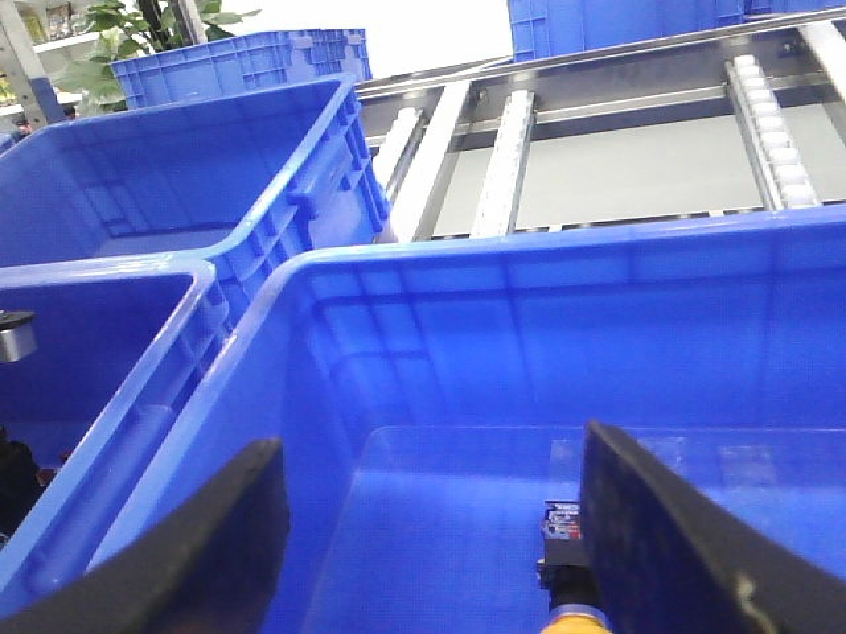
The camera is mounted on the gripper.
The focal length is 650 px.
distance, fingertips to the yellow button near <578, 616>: 10.5 in
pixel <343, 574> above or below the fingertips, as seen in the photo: below
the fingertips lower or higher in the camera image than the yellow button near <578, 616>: higher
